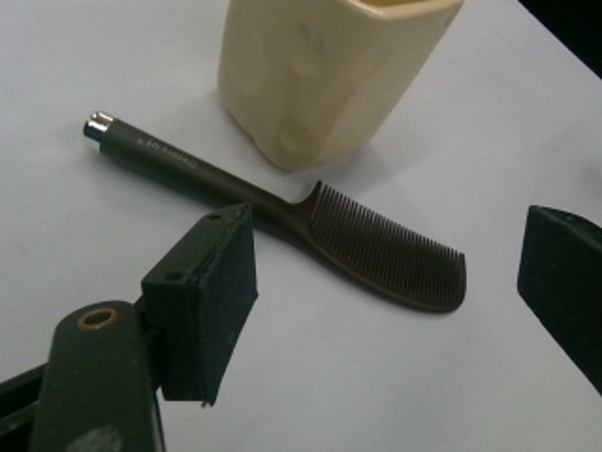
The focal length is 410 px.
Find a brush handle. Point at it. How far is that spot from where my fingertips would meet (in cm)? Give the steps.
Where the fingertips would meet: pixel (382, 233), depth ≈ 11.2 cm
Brush handle: pixel (145, 155), depth ≈ 19.4 cm
Forward = object depth − fingertip depth = 19.4 − 11.2 = 8.2 cm
Right of the fingertips ≈ -10.6 cm
Down from the fingertips ≈ -3.6 cm
Distance = √(forward² + right² + down²) = √(8.2² + (-10.6)² + (-3.6)²) = 13.9 cm
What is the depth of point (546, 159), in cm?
35.7
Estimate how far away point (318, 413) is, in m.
0.183
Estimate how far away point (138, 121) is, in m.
0.221
